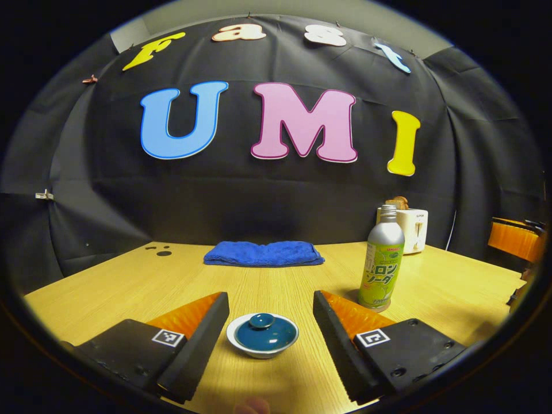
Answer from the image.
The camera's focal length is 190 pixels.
Tell me the distance from the viewpoint to the point at [186, 209]. Measure in centimetres. Reply in plain English.
Along the camera's viewing axis, the point at [186, 209] is 60.9cm out.

Depth reading at the point at [177, 324] in centimetres? Reply in plain English.
Relative to the camera, the point at [177, 324] sits at a depth of 8.1cm.

Which is closer to where the photo was taken from, the point at [254, 317] or the point at [170, 98]? Reply in plain English.
From the camera's viewpoint, the closer of the point at [254, 317] and the point at [170, 98] is the point at [254, 317].

Estimate how far from the lens the point at [357, 162] is. Measure in centimetres. Reply in plain English.
Measured from the camera, the point at [357, 162] is 60.9cm away.

